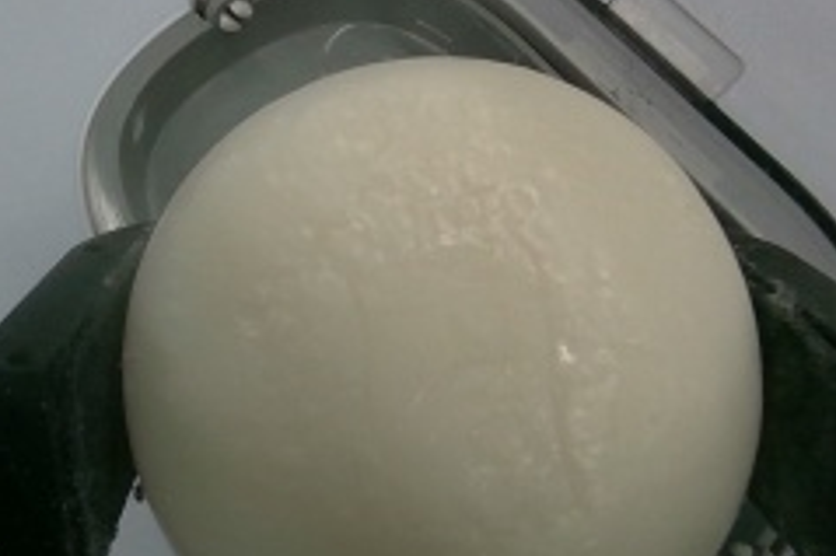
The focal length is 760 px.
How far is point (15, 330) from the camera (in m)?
0.071
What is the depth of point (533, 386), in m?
0.068
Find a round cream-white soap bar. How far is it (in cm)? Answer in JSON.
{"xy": [445, 375], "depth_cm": 6.8}
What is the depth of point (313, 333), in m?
0.070
